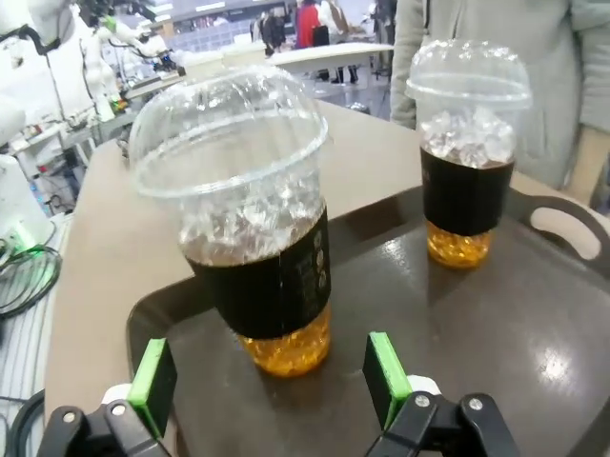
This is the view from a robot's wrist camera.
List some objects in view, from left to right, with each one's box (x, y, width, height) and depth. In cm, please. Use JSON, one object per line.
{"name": "dark brown tray", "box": [128, 189, 482, 268], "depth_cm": 21.0}
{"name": "clear plastic cup", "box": [130, 66, 201, 310], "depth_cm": 12.8}
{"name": "clear plastic cup", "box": [407, 40, 125, 228], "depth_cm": 18.1}

